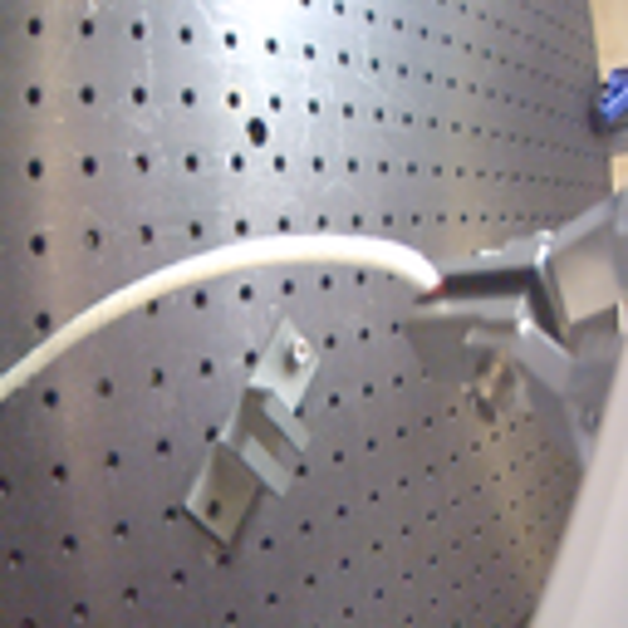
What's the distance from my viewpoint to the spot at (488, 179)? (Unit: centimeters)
It's roughly 37.3 cm from the lens.
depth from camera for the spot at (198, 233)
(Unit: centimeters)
25.7 cm.
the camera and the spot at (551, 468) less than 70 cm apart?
yes
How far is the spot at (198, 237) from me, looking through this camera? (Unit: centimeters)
Roughly 24.3 cm.
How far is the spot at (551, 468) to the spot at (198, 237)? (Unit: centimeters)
Approximately 35.1 cm.
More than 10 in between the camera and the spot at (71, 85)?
no
